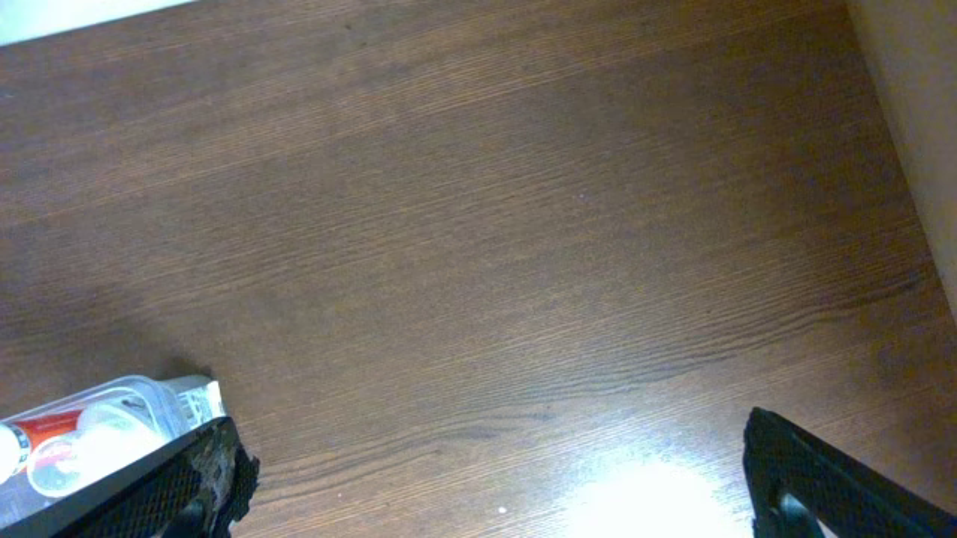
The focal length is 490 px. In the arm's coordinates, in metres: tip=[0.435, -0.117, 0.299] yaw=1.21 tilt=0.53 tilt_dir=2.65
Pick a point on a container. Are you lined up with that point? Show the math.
Container: pixel (94, 431)
Spot straight below the gripper: (446, 346)
Error right in the picture ≈ -0.204 m
Error up in the picture ≈ -0.043 m
Picture right, in the arm's axes = (cos(yaw), sin(yaw)) = (cos(1.21), sin(1.21)) = (0.353, 0.936)
Picture up, in the arm's axes = (-sin(yaw), cos(yaw)) = (-0.936, 0.353)
Move = error right · picture right + error up · picture up = -0.204 · (0.353, 0.936) + (-0.043) · (-0.936, 0.353) = (-0.032, -0.206) m
Goal = tip + move = (0.435, -0.117) + (-0.032, -0.206) = (0.403, -0.323) m
Distance to move = √((-0.032)² + (-0.206)²) = 0.208 m
Lined up (within 0.02 m)? 0.208 ≥ 0.02, so no
